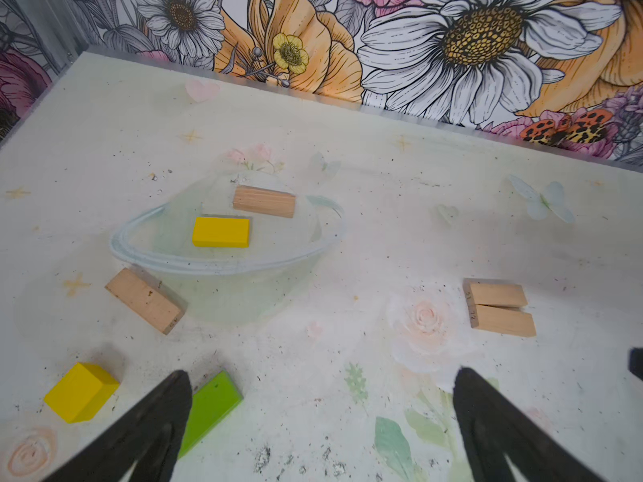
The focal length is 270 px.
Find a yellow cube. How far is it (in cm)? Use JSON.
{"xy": [79, 392], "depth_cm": 21.8}
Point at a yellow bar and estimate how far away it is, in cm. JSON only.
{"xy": [220, 232], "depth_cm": 31.4}
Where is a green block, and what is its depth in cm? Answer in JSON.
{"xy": [211, 406], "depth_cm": 22.8}
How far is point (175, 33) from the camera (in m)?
0.438
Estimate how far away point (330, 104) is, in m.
0.474
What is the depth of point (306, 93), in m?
0.495
